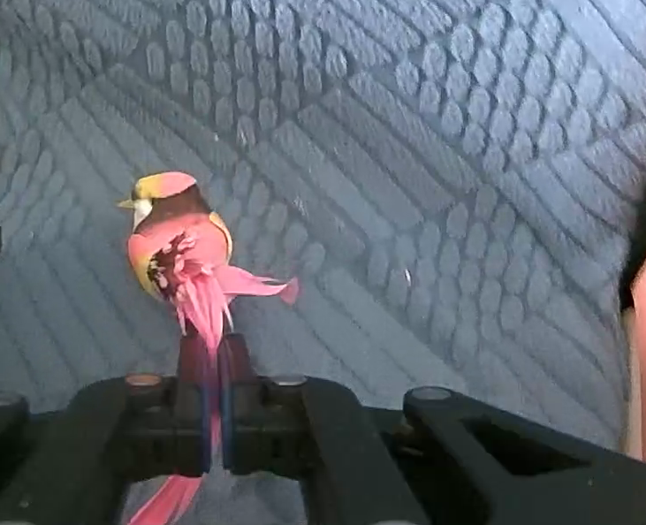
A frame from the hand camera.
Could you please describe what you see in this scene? A small decorative bird with long, feathery tail pieces is at the tips of a black gripper. Behind it is a grey-blue quilted fabric with a pattern of ovals and diagonal stripes. Part of another object can just be seen at the right edge.
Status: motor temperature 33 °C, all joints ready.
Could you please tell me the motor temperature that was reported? The reported motor temperature is 33 °C.
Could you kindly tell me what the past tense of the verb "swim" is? Swam
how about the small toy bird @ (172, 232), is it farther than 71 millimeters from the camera Yes.
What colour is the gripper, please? The gripper is black.
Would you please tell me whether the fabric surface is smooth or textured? The fabric is textured, with a raised quilted pattern.
